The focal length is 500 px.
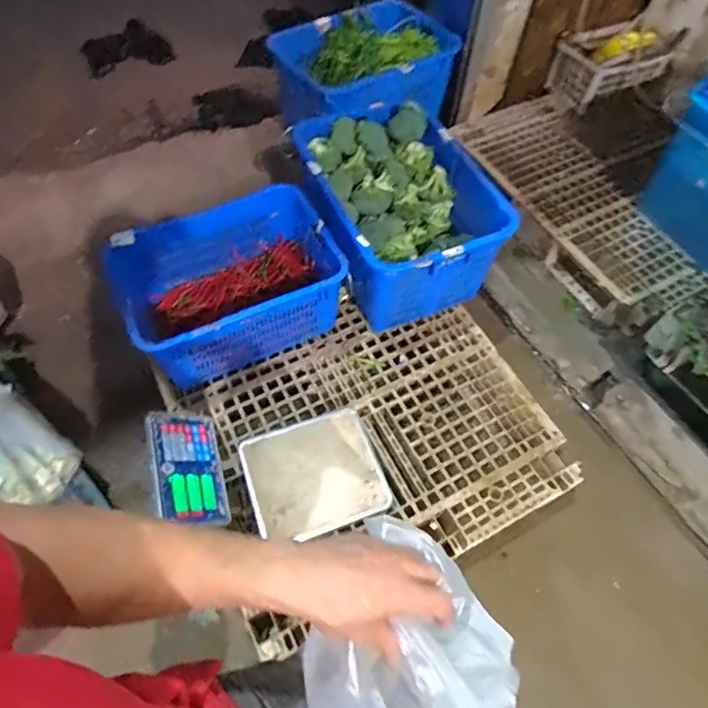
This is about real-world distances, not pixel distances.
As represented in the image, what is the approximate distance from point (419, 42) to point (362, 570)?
2143mm

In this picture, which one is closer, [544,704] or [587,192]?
[544,704]

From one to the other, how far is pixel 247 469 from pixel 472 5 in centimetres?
185.1

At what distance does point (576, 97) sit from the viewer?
2139 mm

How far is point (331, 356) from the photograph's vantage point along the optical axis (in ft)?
5.114

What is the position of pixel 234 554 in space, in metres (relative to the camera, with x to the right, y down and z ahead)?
(-0.097, 0.164, 0.409)

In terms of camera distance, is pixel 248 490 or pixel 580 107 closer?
pixel 248 490

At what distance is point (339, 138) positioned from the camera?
1.580 metres

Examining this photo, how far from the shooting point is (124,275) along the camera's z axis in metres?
1.526

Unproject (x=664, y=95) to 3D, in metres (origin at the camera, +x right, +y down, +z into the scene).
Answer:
(1.289, -1.073, 2.080)

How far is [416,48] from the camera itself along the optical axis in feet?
6.464

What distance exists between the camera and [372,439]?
1.402 m

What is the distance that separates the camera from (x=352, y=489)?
1252 mm

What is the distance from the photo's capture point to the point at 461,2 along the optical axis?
6.136 ft

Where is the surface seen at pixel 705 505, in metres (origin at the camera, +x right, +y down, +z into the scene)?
(1.022, 0.441, 1.455)

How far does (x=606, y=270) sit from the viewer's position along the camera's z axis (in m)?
1.783

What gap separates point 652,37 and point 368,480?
208.5cm

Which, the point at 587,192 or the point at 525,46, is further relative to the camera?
the point at 525,46

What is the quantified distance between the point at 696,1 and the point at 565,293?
128.4cm

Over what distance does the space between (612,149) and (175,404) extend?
6.326 ft

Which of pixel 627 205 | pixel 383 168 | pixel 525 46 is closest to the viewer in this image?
pixel 383 168

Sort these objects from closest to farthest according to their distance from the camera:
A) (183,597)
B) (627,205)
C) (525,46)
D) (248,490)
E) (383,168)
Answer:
1. (183,597)
2. (248,490)
3. (383,168)
4. (627,205)
5. (525,46)

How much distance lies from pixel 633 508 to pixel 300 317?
109.6cm
